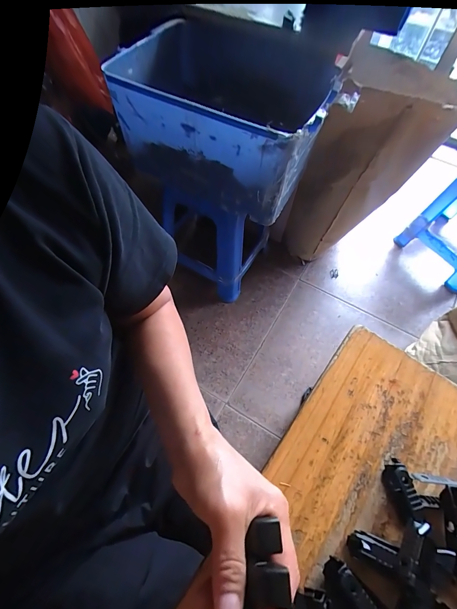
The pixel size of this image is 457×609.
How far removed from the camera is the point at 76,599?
0.287 m

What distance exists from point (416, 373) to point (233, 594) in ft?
0.870

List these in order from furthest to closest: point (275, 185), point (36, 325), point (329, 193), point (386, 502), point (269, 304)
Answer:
point (269, 304) → point (329, 193) → point (275, 185) → point (386, 502) → point (36, 325)

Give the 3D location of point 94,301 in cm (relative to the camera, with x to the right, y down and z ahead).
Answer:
(-10.3, -0.2, 23.1)

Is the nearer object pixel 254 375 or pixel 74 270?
pixel 74 270

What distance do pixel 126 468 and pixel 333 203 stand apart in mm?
1087

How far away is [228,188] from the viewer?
75.1cm

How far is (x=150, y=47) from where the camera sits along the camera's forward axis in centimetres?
72.5

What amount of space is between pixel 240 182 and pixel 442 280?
3.607 ft

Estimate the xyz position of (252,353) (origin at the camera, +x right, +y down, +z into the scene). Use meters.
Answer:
(0.087, 0.179, 1.115)

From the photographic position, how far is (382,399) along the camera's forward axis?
30.6 centimetres

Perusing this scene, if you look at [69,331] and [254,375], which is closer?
[69,331]

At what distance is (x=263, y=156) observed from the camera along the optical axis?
2.121ft

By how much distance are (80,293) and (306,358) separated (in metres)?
0.989

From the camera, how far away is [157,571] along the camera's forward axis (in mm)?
309

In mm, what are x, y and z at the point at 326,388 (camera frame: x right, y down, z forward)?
(100, 85, 308)

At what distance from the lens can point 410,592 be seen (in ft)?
0.671

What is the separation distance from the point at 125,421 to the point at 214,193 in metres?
0.602

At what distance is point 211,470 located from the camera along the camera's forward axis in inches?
8.26

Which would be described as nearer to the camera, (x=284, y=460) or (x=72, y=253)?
(x=72, y=253)

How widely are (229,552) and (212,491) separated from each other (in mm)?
33

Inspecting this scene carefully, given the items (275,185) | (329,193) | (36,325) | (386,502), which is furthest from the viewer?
(329,193)

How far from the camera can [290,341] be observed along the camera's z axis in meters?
1.138
